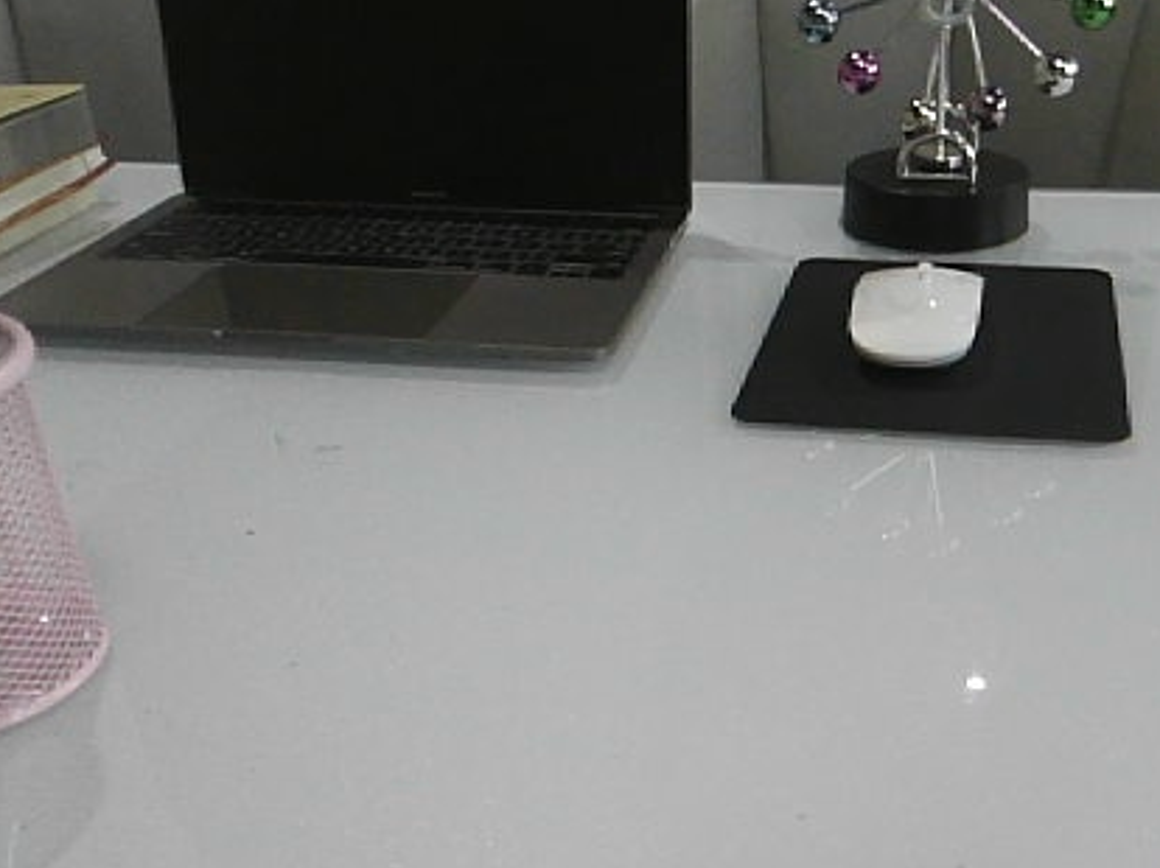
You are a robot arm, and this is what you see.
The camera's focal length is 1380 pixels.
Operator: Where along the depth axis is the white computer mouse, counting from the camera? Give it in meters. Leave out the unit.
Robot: 0.612
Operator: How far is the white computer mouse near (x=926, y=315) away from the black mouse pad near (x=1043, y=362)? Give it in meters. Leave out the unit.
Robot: 0.057
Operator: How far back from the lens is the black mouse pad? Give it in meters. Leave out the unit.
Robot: 0.616
